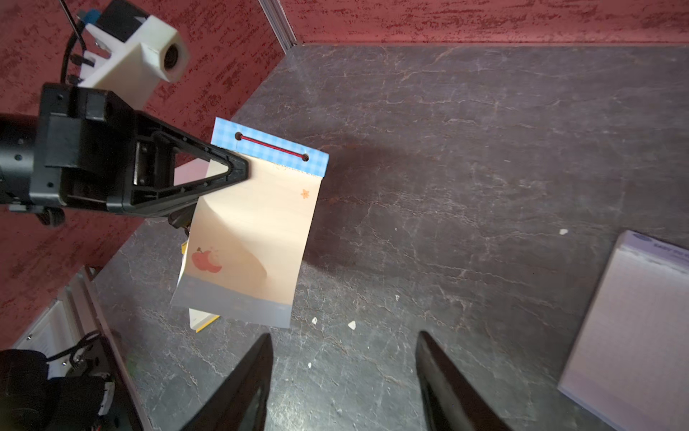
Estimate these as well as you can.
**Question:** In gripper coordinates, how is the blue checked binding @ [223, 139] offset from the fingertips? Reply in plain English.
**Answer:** 0.091 m to the left, 0.050 m up and 0.126 m forward to reach the blue checked binding @ [223, 139].

